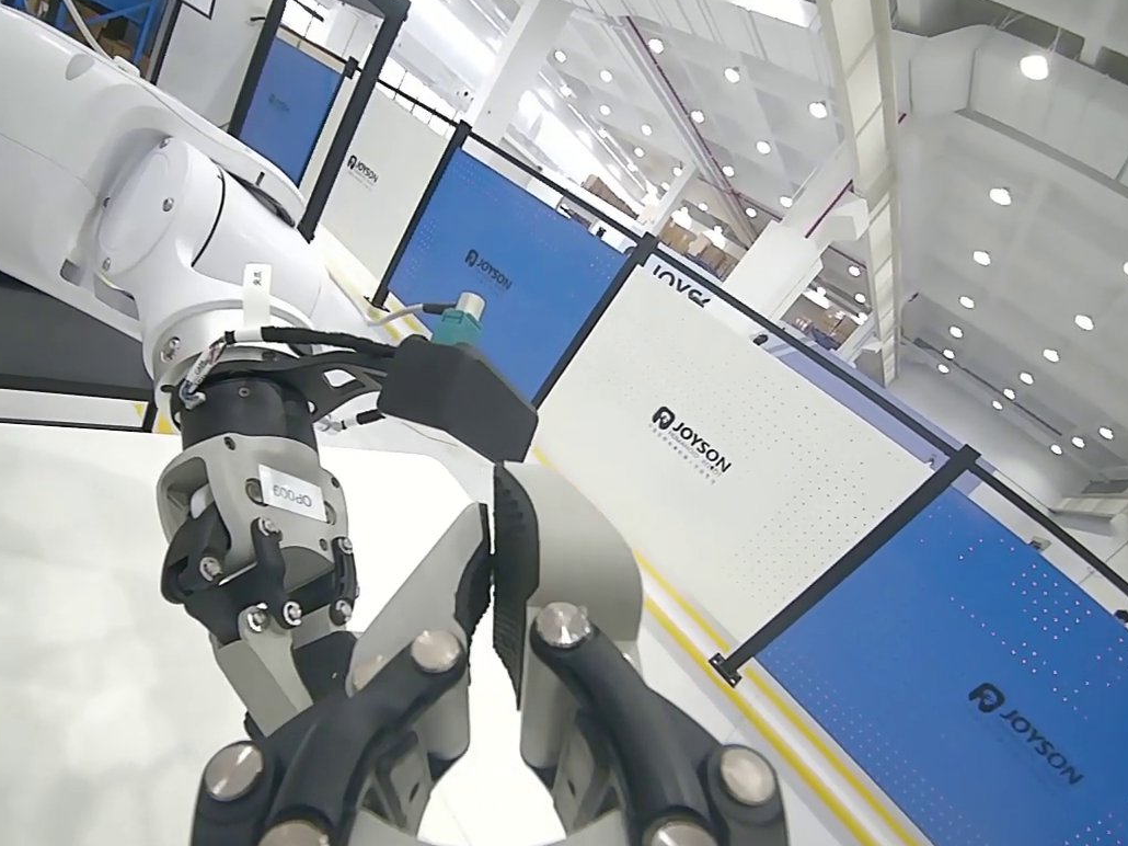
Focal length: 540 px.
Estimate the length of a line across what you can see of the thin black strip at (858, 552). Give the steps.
Actual size ≈ 98.9 cm
Opposite edges: (722, 672), (975, 450)
Size in the image = √((975 − 722)² + (672 − 450)²) = 337 px
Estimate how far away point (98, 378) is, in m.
0.77
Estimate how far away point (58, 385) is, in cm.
73.1
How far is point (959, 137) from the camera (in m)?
3.74
